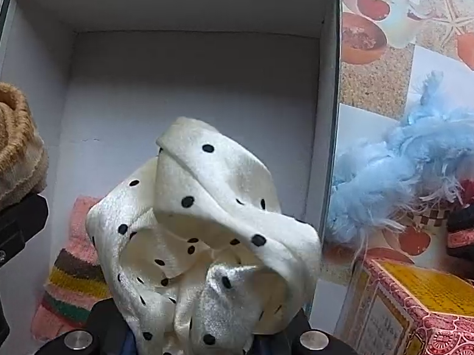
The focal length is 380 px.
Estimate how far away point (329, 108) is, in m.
0.172
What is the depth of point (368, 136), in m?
0.245
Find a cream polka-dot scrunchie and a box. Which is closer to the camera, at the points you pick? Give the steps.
Cream polka-dot scrunchie: pixel (203, 265), depth ≈ 8.4 cm
Box: pixel (112, 53), depth ≈ 28.5 cm
Depths: 8.4 < 28.5
Answer: cream polka-dot scrunchie
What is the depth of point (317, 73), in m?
0.250
